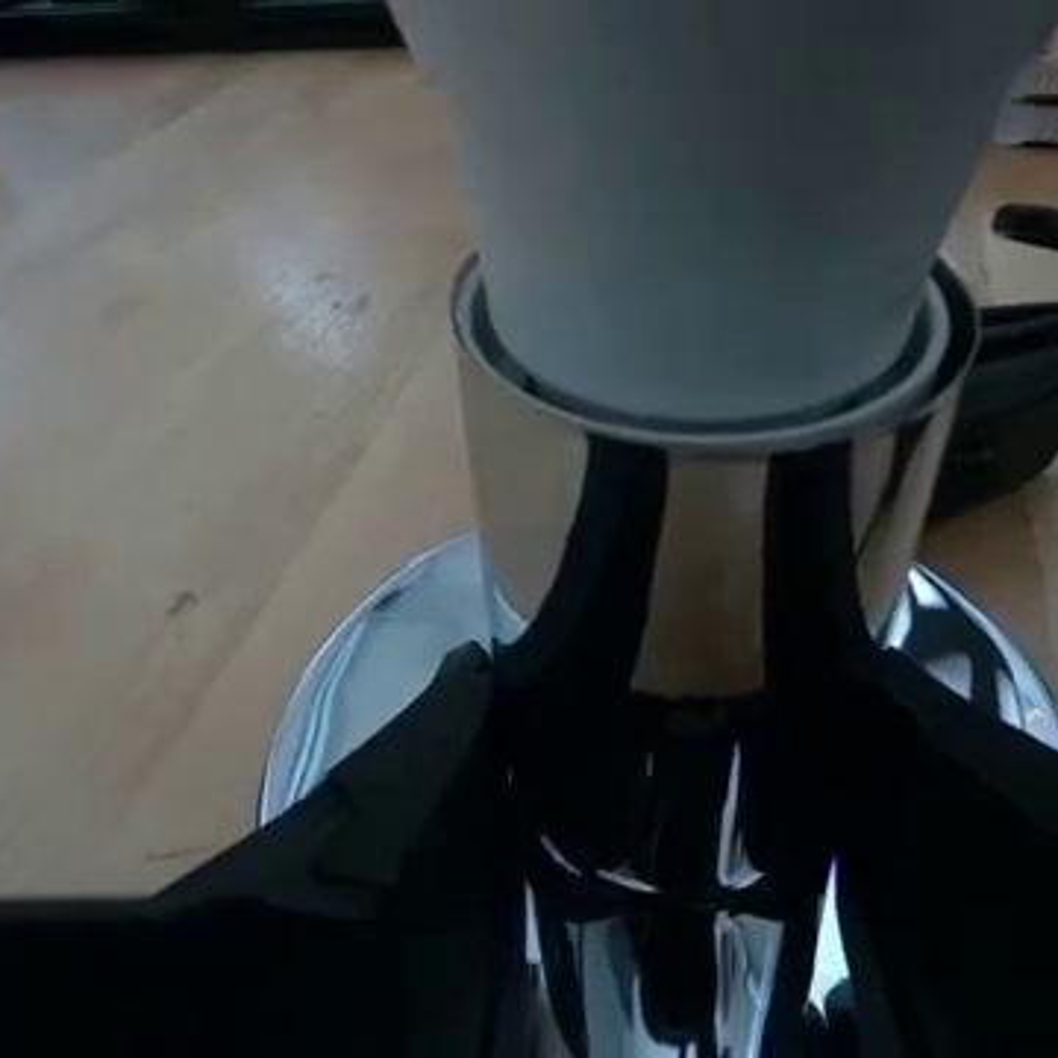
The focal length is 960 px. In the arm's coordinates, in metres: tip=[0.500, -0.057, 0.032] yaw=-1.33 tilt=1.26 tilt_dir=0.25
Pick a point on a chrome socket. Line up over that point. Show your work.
Chrome socket: at (662, 680)
Spot straight below the gripper: (679, 851)
Gap right in the picture ≈ -0.004 m
Gap up in the picture ≈ -0.019 m, after correcting for the viewing angle (in raw pixels, the point is above the landing spot)
Picture right, in the arm's axes = (cos(yaw), sin(yaw)) = (cos(-1.33), sin(-1.33)) = (0.238, -0.971)
Picture up, in the arm's axes = (-sin(yaw), cos(yaw)) = (0.971, 0.238)
Move = gap right × picture right + gap up × picture up = -0.004 × (0.238, -0.971) + (-0.019) × (0.971, 0.238) = (-0.019, -0.001) m
New position = tip + move = (0.500, -0.057) + (-0.019, -0.001) = (0.481, -0.058) m
Distance to move = √((-0.019)² + (-0.001)²) = 0.019 m
Lined up before moving (within 0.02 m)? 0.019 < 0.02, so yes
